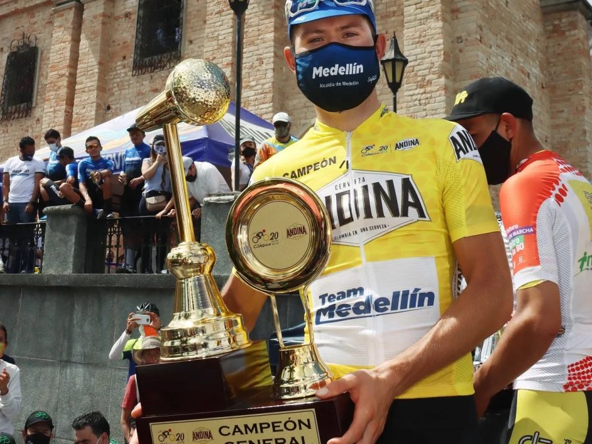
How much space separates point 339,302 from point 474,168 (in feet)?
1.73

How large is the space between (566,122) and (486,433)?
46.9ft

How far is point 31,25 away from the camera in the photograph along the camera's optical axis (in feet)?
70.0

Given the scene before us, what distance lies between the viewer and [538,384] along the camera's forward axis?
93.8 inches

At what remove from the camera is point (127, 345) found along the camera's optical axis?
7.13m

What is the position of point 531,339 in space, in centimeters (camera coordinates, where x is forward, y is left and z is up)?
(219, -82, -41)

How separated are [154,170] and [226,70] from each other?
7985 millimetres

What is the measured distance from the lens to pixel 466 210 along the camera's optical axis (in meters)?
1.68

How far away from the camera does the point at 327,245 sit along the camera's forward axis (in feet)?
4.88

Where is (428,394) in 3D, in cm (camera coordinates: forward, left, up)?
(165, -35, -45)

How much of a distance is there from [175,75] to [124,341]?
6.30 meters

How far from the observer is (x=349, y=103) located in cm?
192

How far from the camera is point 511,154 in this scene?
282 cm

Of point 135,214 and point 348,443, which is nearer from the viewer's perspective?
point 348,443

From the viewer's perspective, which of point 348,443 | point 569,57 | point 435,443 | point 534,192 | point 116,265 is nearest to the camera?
point 348,443

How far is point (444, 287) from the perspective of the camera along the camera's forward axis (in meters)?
1.72

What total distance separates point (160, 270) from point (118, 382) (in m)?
1.59

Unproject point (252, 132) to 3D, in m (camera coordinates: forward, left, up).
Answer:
(11.14, 0.77, 1.58)

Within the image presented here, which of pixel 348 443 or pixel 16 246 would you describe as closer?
pixel 348 443

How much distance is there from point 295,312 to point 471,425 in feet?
18.2

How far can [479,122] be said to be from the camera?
283 cm

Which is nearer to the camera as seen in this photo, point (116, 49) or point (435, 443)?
point (435, 443)

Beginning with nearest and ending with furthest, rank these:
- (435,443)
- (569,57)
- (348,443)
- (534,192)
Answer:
(348,443) → (435,443) → (534,192) → (569,57)
